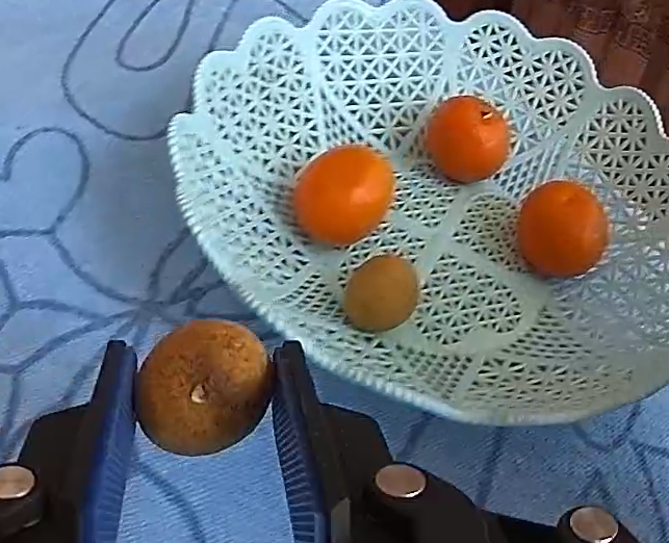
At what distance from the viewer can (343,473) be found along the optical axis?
85 millimetres

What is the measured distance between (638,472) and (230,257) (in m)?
0.166

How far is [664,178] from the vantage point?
0.249 m

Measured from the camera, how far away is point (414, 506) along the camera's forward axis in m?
0.077

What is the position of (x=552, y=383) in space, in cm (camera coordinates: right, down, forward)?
(7.4, 3.8, 20.3)

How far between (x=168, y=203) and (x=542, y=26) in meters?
1.046

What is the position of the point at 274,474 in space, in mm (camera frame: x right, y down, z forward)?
(-17, 64, 193)

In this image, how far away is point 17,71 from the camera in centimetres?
29.6

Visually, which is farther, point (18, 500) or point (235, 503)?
point (235, 503)

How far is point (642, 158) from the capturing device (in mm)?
260

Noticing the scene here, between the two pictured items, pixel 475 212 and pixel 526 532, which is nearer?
pixel 526 532

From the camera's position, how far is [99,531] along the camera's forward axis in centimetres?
7.4

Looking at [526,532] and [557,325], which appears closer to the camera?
[526,532]

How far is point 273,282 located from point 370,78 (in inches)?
4.92

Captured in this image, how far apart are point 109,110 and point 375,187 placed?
0.135m

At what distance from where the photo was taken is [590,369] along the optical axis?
20.6cm

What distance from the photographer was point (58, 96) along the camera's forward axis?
0.284 metres
